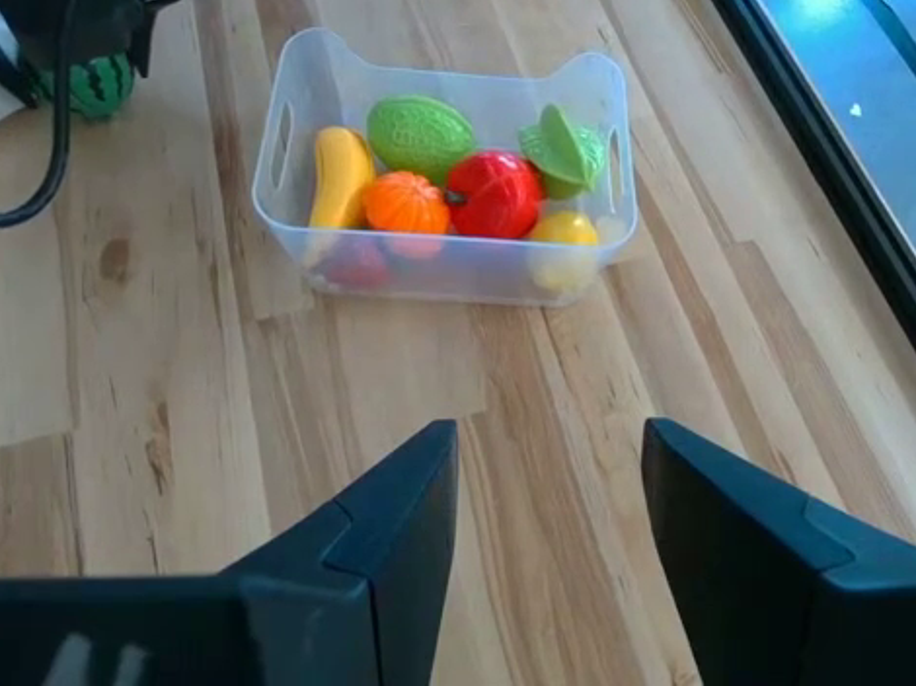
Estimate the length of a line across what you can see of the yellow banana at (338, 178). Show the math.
True span ≈ 3.4 cm
Edges: (316, 176), (371, 181)
Span in the image = √((371 − 316)² + (181 − 176)²) = 55 px
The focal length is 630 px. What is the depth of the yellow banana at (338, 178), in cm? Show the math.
Depth = focal length × true span / span in the image = 630 × 3.4 / 55 = 38.9 cm
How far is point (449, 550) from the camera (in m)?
0.096
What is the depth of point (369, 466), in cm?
34.2
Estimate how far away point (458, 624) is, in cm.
31.5
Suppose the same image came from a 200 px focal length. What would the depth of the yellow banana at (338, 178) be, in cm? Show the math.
Depth = focal length × true span / span in the image = 200 × 3.4 / 55 = 12.4 cm
